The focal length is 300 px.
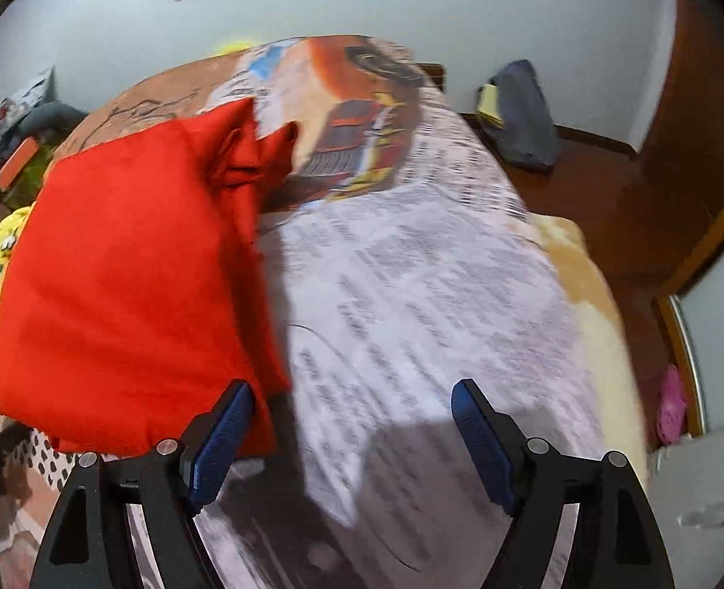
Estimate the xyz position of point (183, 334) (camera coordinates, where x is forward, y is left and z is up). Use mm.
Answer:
(112, 75, -16)

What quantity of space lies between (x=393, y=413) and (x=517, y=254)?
12.4 centimetres

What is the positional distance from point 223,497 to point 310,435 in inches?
2.15

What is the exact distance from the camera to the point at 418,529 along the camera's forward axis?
0.301 ft

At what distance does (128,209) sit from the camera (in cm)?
11.5

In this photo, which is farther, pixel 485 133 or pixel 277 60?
pixel 485 133

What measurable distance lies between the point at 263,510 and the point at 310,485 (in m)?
0.026

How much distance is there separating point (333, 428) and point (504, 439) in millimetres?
77

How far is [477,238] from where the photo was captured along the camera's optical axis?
0.599ft

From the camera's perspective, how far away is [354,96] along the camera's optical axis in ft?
1.143

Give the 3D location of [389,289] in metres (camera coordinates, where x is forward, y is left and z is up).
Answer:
(0.159, -0.014, 0.003)

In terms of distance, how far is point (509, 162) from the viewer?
1042 mm

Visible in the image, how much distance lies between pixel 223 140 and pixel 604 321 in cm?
27.2

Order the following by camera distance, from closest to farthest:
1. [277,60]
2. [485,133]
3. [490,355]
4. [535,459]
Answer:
1. [535,459]
2. [490,355]
3. [277,60]
4. [485,133]

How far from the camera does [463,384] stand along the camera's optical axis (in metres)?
0.100

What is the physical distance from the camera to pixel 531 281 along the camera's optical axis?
0.157 metres

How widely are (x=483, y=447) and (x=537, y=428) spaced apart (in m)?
0.051

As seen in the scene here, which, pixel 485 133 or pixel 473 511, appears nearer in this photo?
pixel 473 511

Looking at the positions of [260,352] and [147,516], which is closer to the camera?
[147,516]

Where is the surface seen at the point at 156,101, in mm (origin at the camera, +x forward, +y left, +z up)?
(392, 387, 377)

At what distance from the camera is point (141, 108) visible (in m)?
0.378

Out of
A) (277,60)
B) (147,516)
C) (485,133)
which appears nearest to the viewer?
(147,516)

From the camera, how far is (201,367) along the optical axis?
4.36 inches
